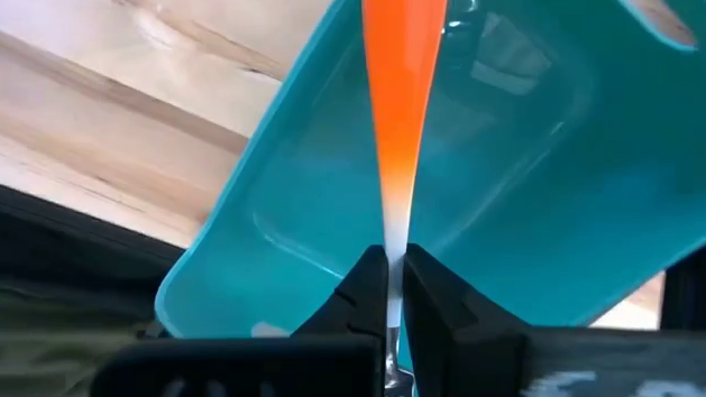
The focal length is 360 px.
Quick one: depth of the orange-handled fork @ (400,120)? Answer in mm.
Estimated at 77 mm.
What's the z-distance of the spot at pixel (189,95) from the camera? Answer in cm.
Roughly 18.2 cm.
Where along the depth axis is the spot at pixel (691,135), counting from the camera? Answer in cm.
14.9 cm or so.
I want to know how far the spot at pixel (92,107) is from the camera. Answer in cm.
About 18.8 cm from the camera.
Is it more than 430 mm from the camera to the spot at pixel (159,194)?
no
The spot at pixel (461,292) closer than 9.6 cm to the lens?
yes
